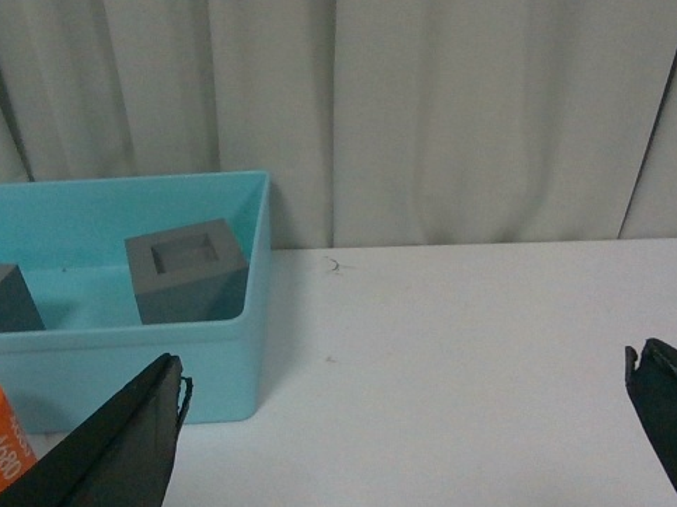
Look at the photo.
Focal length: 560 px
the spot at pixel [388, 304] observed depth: 21.3 inches
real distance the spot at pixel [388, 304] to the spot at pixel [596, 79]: 11.4 inches
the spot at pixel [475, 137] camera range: 21.9 inches
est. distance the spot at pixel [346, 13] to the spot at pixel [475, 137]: 7.1 inches
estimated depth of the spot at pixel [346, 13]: 18.4 inches
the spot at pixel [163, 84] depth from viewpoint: 20.2 inches
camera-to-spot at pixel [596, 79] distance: 20.2 inches
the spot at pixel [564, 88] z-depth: 20.6 inches
